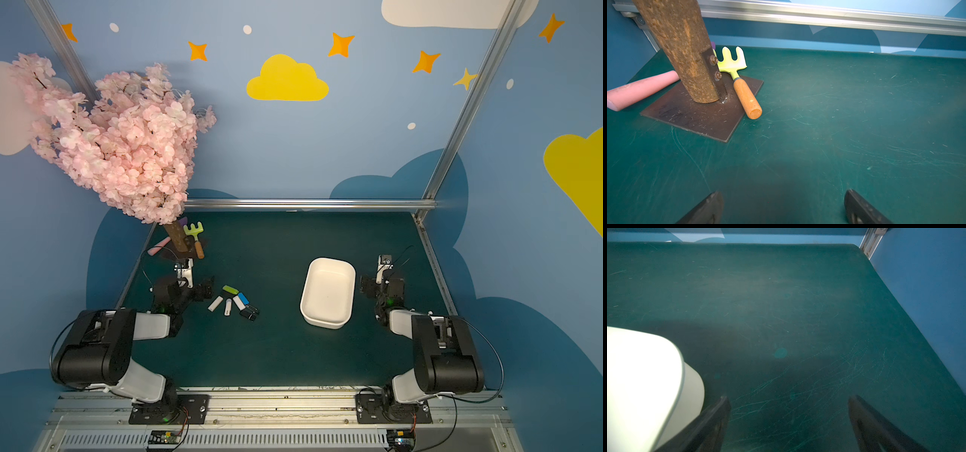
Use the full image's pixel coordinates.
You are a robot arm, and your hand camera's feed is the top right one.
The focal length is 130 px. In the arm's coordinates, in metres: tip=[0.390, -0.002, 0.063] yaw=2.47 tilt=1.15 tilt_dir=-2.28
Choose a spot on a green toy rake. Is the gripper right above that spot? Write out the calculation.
Green toy rake: pixel (742, 91)
Where the gripper would land: (781, 198)
Gap right in the image ≈ -0.063 m
Gap up in the image ≈ 0.131 m
Image right, in the arm's axes = (cos(yaw), sin(yaw)) = (cos(2.47), sin(2.47)) = (-0.783, 0.622)
Image up, in the arm's axes = (-sin(yaw), cos(yaw)) = (-0.622, -0.783)
Move = gap right × image right + gap up × image up = -0.063 × (-0.783, 0.622) + 0.131 × (-0.622, -0.783) = (-0.032, -0.142) m
Goal = tip + move = (0.390, -0.002) + (-0.032, -0.142) = (0.358, -0.144) m
Distance to move = √((-0.032)² + (-0.142)²) = 0.146 m
Lined up (within 0.02 m)? 0.146 ≥ 0.02, so no
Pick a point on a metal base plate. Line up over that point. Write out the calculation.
Metal base plate: pixel (692, 116)
Where the gripper would land: (781, 198)
Gap right in the image ≈ -0.134 m
Gap up in the image ≈ 0.098 m
Image right, in the arm's axes = (cos(yaw), sin(yaw)) = (cos(2.47), sin(2.47)) = (-0.783, 0.622)
Image up, in the arm's axes = (-sin(yaw), cos(yaw)) = (-0.622, -0.783)
Move = gap right × image right + gap up × image up = -0.134 × (-0.783, 0.622) + 0.098 × (-0.622, -0.783) = (0.044, -0.160) m
Goal = tip + move = (0.390, -0.002) + (0.044, -0.160) = (0.434, -0.162) m
Distance to move = √(0.044² + (-0.160)²) = 0.166 m
Lined up before moving (within 0.02 m)? 0.166 ≥ 0.02, so no
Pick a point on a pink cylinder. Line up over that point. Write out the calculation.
Pink cylinder: pixel (639, 91)
Where the gripper would land: (781, 198)
Gap right in the image ≈ -0.219 m
Gap up in the image ≈ 0.129 m
Image right, in the arm's axes = (cos(yaw), sin(yaw)) = (cos(2.47), sin(2.47)) = (-0.783, 0.622)
Image up, in the arm's axes = (-sin(yaw), cos(yaw)) = (-0.622, -0.783)
Move = gap right × image right + gap up × image up = -0.219 × (-0.783, 0.622) + 0.129 × (-0.622, -0.783) = (0.091, -0.237) m
Goal = tip + move = (0.390, -0.002) + (0.091, -0.237) = (0.481, -0.239) m
Distance to move = √(0.091² + (-0.237)²) = 0.254 m
Lined up before moving (within 0.02 m)? 0.254 ≥ 0.02, so no
